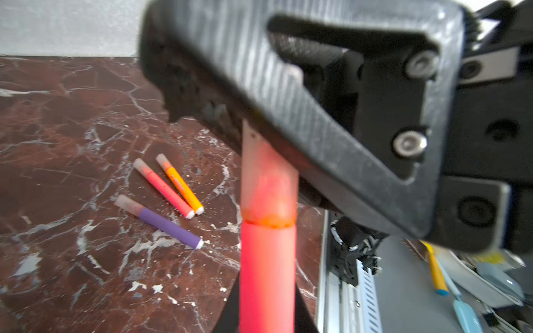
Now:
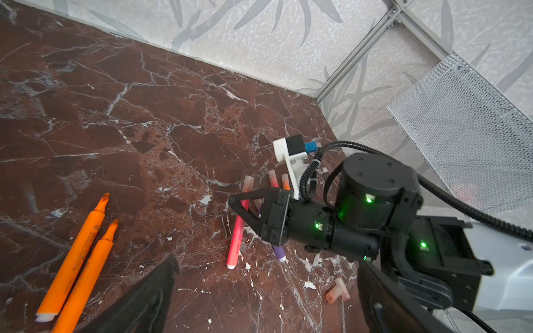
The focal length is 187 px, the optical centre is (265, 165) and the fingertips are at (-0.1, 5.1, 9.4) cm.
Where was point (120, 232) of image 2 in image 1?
out of view
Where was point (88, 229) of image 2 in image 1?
out of view
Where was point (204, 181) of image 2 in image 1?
[9, 241]
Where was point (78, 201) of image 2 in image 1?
out of view
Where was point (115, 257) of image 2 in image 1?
out of view
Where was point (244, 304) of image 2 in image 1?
[174, 330]
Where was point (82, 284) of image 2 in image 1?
out of view
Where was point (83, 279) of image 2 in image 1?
out of view
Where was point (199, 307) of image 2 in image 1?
out of view
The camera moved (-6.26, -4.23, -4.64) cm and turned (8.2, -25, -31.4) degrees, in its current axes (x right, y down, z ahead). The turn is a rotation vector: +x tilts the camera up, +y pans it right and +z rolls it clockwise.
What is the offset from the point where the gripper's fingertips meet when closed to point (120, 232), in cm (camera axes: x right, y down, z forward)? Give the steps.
Same point in image 1: out of view, so can't triangulate
Depth by eye ~ 23.8 cm
Right of the camera ~ -18.5 cm
Down from the camera ~ 7.9 cm
From the fingertips = (right, down, depth) - fingertips = (-18.5, 7.9, 23.8) - (-0.1, 5.1, 9.4) = (-18.4, 2.8, 14.4) cm
Would closing now pinch that exact spot? no
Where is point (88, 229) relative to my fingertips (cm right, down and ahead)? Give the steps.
Same point in image 1: out of view, so can't triangulate
Depth by eye ~ 21.4 cm
Right of the camera ~ -20.3 cm
Down from the camera ~ 6.8 cm
From the fingertips = (right, down, depth) - fingertips = (-20.3, 6.8, 21.4) - (-0.1, 5.1, 9.4) = (-20.2, 1.7, 12.0) cm
Would closing now pinch that exact spot? no
